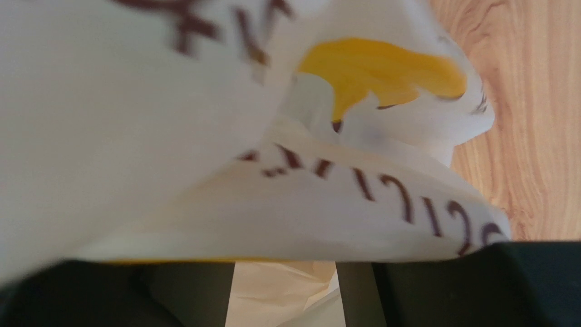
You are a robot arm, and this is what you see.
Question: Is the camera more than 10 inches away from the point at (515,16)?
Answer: No.

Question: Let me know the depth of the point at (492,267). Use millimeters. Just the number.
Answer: 36

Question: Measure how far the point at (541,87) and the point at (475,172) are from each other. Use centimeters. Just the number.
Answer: 7.2

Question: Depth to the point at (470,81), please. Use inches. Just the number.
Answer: 7.3

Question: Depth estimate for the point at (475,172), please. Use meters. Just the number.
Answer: 0.229

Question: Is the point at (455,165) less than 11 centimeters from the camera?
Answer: No.

